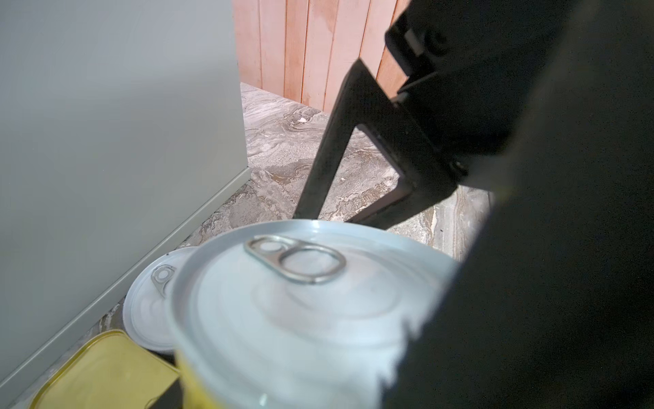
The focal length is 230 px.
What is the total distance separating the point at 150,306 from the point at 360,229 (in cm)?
16.5

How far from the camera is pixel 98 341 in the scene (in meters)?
0.16

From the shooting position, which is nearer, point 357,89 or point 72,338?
point 357,89

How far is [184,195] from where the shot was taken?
247mm

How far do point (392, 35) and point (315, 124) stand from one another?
1.397 feet

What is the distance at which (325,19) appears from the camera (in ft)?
1.67

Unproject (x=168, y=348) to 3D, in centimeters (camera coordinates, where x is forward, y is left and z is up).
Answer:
(14.9, 9.9, -8.4)

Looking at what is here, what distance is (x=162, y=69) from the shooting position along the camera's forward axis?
0.18m

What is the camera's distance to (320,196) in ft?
0.31

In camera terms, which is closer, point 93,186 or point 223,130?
point 93,186

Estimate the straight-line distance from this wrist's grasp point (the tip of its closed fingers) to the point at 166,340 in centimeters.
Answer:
12.1

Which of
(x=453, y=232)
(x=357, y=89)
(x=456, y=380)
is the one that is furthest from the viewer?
(x=453, y=232)

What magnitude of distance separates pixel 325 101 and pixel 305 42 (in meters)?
0.13

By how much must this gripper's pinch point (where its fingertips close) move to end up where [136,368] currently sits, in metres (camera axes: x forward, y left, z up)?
(0.058, 0.121, -0.047)

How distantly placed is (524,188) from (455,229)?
0.36m

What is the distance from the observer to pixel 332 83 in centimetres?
58.0

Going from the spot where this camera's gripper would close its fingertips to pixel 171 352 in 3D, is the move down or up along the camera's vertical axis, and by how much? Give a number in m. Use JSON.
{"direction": "down", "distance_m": 0.039}

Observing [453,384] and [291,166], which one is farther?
[291,166]

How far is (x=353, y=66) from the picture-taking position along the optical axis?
0.09m

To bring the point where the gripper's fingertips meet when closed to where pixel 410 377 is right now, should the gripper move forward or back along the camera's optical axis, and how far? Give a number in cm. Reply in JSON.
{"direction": "back", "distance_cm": 5.7}

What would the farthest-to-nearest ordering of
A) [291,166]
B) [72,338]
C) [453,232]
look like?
[291,166], [453,232], [72,338]

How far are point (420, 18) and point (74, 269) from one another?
0.26 meters

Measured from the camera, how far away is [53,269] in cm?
16.1

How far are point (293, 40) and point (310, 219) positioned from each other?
0.61 meters

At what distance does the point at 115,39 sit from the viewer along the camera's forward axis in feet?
0.48

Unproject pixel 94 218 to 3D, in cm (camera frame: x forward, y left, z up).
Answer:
(17.3, 17.1, -0.5)

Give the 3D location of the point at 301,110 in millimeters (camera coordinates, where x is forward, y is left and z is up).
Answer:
(532, 44, 216)
